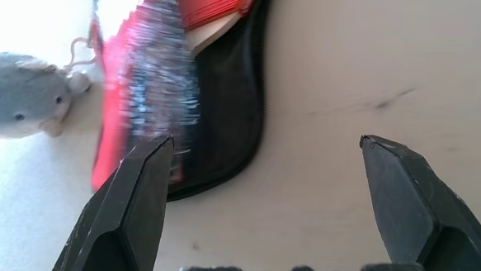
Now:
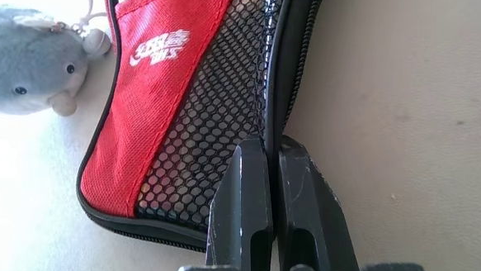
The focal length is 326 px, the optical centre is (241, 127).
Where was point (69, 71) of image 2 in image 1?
[58, 101]
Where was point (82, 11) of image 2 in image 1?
[67, 60]
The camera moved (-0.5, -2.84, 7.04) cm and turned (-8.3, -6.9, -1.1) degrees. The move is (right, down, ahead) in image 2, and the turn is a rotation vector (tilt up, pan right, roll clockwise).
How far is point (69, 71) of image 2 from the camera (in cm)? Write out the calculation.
In image 1: (58, 101)
Lens distortion: small
Without the rotation = (58, 101) rotated by (8.3, 6.9, 1.1) degrees = (104, 52)
Disparity in x = 104 - 69 = 35 px
Pixels from centre = 104 - 241 = -137 px
Depth = (focal length × move right - pixels from centre × move ahead) / disparity = (326 × (-0.5) - (-137) × 7.04) / 35 = (-163 - (-964.48)) / 35 = 801.48 / 35 = 22.9 cm
